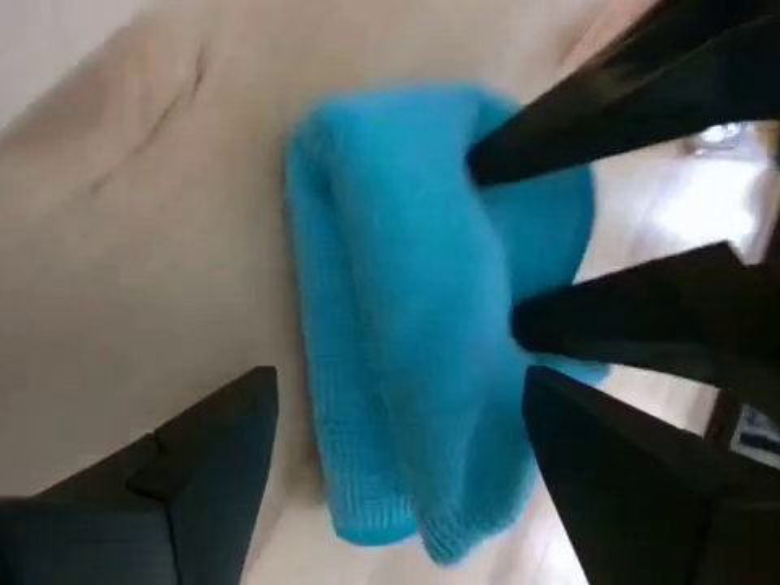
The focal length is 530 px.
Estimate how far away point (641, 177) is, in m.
0.253
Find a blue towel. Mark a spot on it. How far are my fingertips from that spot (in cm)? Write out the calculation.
Where the fingertips would meet: at (410, 385), depth ≈ 10.9 cm
Blue towel: at (423, 251), depth ≈ 10.8 cm
Forward = object depth - fingertip depth = 10.8 - 10.9 = -0.1 cm
Right of the fingertips ≈ 0.2 cm
Down from the fingertips ≈ -2.8 cm
Total distance = √(forward² + right² + down²) = √((-0.1)² + 0.2² + (-2.8)²) = 2.8 cm
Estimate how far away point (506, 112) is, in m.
0.130
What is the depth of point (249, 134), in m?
0.104
